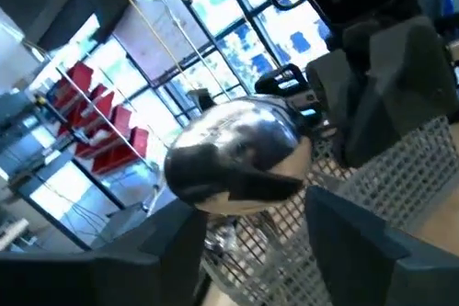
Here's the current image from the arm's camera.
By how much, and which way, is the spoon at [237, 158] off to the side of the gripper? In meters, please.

left: 0.008 m

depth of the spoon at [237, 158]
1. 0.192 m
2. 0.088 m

2

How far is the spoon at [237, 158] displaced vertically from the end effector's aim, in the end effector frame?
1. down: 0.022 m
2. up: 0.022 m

2

